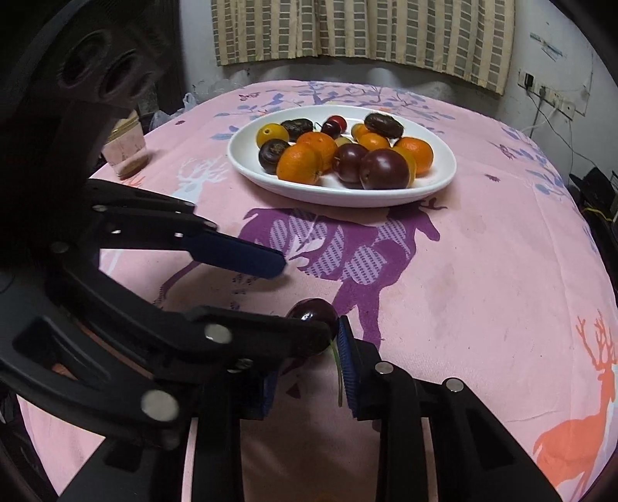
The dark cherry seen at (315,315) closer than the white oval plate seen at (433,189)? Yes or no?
Yes
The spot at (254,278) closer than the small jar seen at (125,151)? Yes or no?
Yes
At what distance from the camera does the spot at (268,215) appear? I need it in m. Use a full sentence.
The spot at (268,215) is at a depth of 0.197m.
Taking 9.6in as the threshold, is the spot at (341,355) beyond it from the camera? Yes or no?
No
